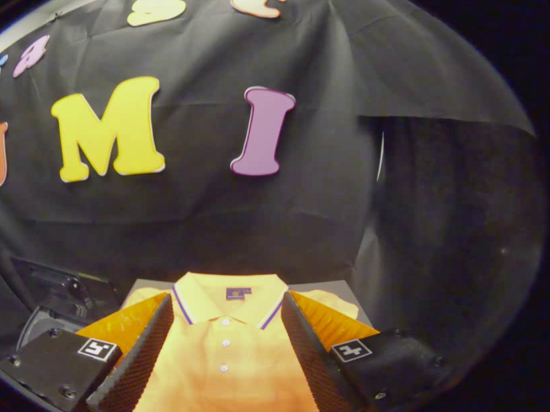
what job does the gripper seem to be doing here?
Handling or folding a shirt
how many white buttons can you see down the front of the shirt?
There are three white buttons.
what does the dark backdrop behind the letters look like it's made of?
It looks like black fabric.
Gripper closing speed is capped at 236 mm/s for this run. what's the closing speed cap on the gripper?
236 mm/s
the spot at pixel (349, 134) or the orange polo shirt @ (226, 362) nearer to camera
The orange polo shirt @ (226, 362).
